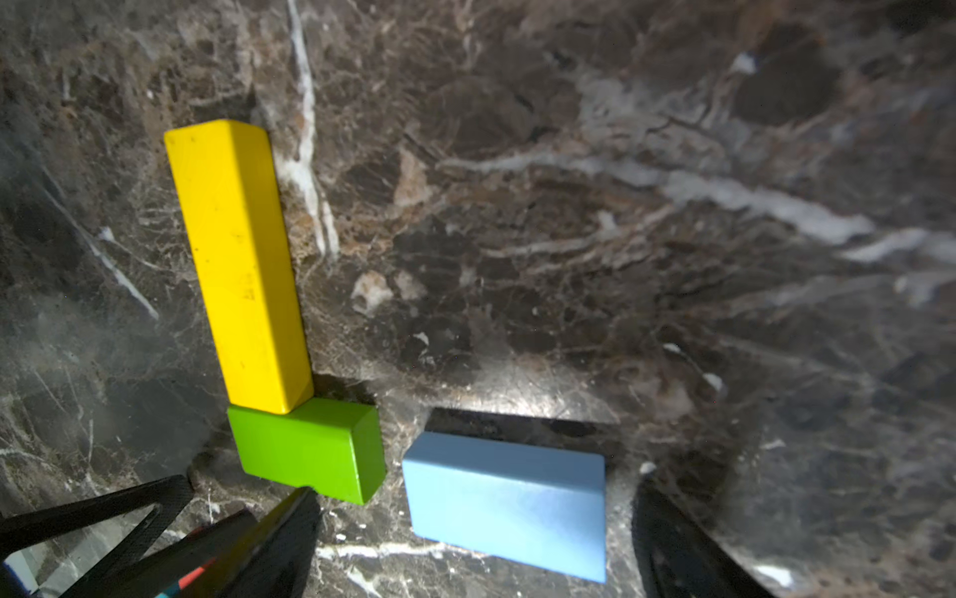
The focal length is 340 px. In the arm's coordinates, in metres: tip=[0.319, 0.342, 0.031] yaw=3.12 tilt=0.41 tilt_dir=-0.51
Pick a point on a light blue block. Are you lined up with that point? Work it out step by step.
Light blue block: pixel (502, 499)
Where the gripper would land: (477, 491)
Error right in the image ≈ 0.008 m
Error up in the image ≈ -0.001 m
Image right, in the arm's axes = (cos(yaw), sin(yaw)) = (cos(3.12), sin(3.12)) = (-1.000, 0.022)
Image up, in the arm's axes = (-sin(yaw), cos(yaw)) = (-0.022, -1.000)
Move = error right · image right + error up · image up = 0.008 · (-1.000, 0.022) + (-0.001) · (-0.022, -1.000) = (-0.008, 0.001) m
New position = tip + move = (0.319, 0.342) + (-0.008, 0.001) = (0.311, 0.343) m
Distance to move = √((-0.008)² + 0.001²) = 0.008 m
Lined up (within 0.02 m)? 0.008 < 0.02, so yes
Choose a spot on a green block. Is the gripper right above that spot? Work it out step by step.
Green block: pixel (316, 447)
Where the gripper would land: (477, 491)
Error right in the image ≈ -0.058 m
Error up in the image ≈ -0.001 m
Image right, in the arm's axes = (cos(yaw), sin(yaw)) = (cos(3.12), sin(3.12)) = (-1.000, 0.022)
Image up, in the arm's axes = (-sin(yaw), cos(yaw)) = (-0.022, -1.000)
Move = error right · image right + error up · image up = -0.058 · (-1.000, 0.022) + (-0.001) · (-0.022, -1.000) = (0.058, 0.000) m
New position = tip + move = (0.319, 0.342) + (0.058, 0.000) = (0.377, 0.342) m
Distance to move = √(0.058² + 0.000²) = 0.058 m
Lined up (within 0.02 m)? 0.058 ≥ 0.02, so no
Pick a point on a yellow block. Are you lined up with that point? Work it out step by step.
Yellow block: pixel (220, 156)
Where the gripper would land: (477, 491)
Error right in the image ≈ -0.080 m
Error up in the image ≈ 0.086 m
Image right, in the arm's axes = (cos(yaw), sin(yaw)) = (cos(3.12), sin(3.12)) = (-1.000, 0.022)
Image up, in the arm's axes = (-sin(yaw), cos(yaw)) = (-0.022, -1.000)
Move = error right · image right + error up · image up = -0.080 · (-1.000, 0.022) + 0.086 · (-0.022, -1.000) = (0.078, -0.088) m
New position = tip + move = (0.319, 0.342) + (0.078, -0.088) = (0.397, 0.254) m
Distance to move = √(0.078² + (-0.088)²) = 0.118 m
Lined up (within 0.02 m)? 0.118 ≥ 0.02, so no
